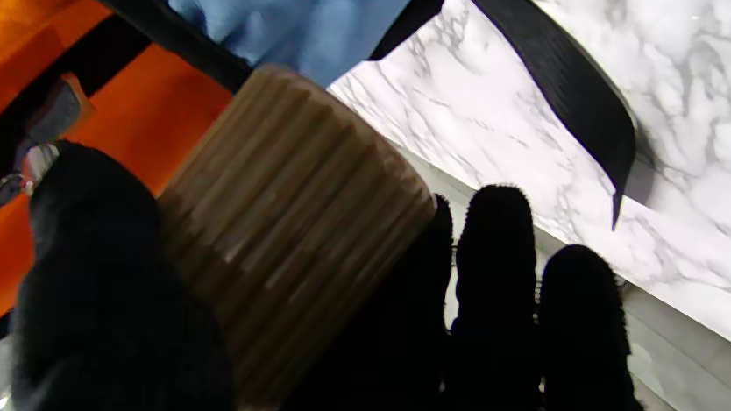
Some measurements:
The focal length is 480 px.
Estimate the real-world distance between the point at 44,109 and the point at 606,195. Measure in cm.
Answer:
30.9cm.
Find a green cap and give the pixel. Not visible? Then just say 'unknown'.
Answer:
unknown
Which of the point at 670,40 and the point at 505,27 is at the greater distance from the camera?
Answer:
The point at 505,27.
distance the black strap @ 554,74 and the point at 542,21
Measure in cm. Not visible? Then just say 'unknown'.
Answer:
2.5cm.
